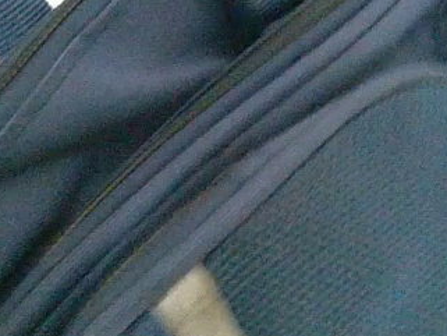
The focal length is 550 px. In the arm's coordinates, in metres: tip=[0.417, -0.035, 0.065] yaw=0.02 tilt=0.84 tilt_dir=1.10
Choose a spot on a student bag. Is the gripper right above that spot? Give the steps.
Student bag: at (390, 197)
Where the gripper would land: (198, 278)
Gap right in the image ≈ 0.043 m
Gap up in the image ≈ 0.016 m
Image right, in the arm's axes = (cos(yaw), sin(yaw)) = (cos(0.02), sin(0.02)) = (1.000, 0.020)
Image up, in the arm's axes = (-sin(yaw), cos(yaw)) = (-0.020, 1.000)
Move = gap right × image right + gap up × image up = 0.043 × (1.000, 0.020) + 0.016 × (-0.020, 1.000) = (0.043, 0.017) m
Goal = tip + move = (0.417, -0.035) + (0.043, 0.017) = (0.460, -0.018) m
Length of the move = √(0.043² + 0.017²) = 0.046 m
Lined up (within 0.02 m)? 0.046 ≥ 0.02, so no
